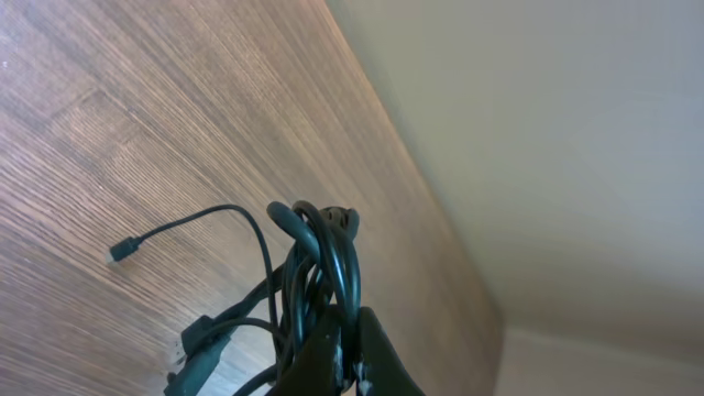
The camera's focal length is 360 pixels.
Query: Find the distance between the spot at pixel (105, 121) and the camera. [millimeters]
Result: 254
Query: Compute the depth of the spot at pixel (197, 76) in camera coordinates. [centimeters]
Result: 30.9
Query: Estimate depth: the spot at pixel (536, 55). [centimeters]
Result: 39.8
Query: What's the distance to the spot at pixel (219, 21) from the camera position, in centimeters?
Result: 32.7
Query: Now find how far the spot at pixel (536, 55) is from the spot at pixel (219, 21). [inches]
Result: 13.3
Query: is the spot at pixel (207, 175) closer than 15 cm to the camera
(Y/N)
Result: N
